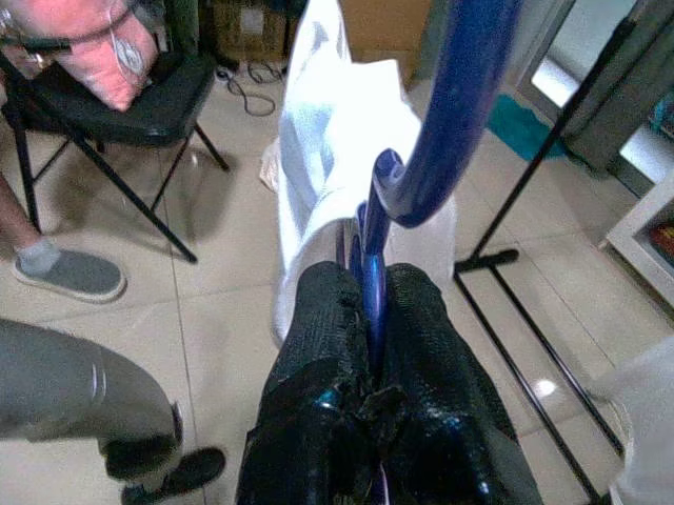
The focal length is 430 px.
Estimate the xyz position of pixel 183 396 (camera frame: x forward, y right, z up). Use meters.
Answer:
(0.915, -0.330, -0.321)

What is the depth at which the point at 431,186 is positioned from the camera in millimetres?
60

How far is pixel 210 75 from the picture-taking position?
1.059 metres

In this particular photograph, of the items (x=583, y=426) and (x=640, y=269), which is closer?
(x=583, y=426)

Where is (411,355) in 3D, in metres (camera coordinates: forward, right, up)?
(0.063, 0.011, -0.016)

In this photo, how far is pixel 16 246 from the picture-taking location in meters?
1.014

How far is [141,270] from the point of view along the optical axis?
1108mm

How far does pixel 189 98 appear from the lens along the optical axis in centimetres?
96.7

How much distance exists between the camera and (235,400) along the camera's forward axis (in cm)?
91.9

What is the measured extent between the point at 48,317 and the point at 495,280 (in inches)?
45.85

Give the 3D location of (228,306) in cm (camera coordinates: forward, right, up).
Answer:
(107.0, -27.3, -14.8)

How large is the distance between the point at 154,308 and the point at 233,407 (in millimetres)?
327

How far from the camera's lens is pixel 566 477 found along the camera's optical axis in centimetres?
90.5

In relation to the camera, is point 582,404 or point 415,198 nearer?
point 415,198

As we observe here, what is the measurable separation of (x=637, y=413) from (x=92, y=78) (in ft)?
4.400

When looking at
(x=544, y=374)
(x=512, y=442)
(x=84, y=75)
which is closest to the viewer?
(x=512, y=442)

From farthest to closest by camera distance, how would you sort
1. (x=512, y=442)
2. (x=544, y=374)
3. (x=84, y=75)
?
(x=544, y=374), (x=84, y=75), (x=512, y=442)

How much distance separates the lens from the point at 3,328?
341 mm

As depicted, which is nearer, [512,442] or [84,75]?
[512,442]

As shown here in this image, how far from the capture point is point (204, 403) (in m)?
0.908

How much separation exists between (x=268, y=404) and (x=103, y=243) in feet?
4.101

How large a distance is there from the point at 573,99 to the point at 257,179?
93.7cm
